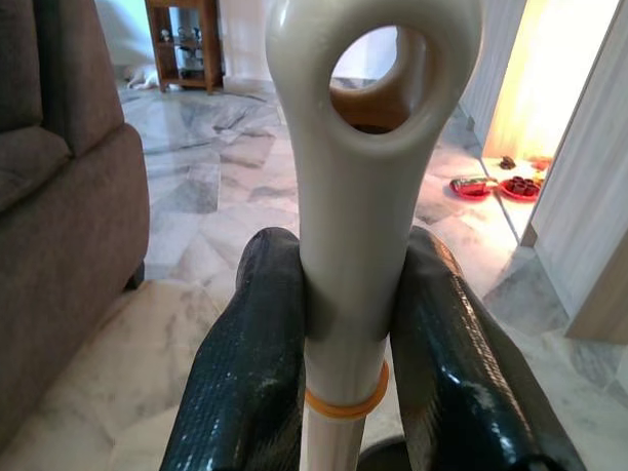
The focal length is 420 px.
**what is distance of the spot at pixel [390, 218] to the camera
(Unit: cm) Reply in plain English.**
Estimated at 7.0 cm.

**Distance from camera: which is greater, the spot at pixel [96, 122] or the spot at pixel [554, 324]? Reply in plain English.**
The spot at pixel [554, 324] is the more distant one.

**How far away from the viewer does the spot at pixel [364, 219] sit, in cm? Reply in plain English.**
6.8 cm from the camera.

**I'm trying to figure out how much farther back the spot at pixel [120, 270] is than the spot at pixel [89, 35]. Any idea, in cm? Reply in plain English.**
Depth difference is 14.6 cm.

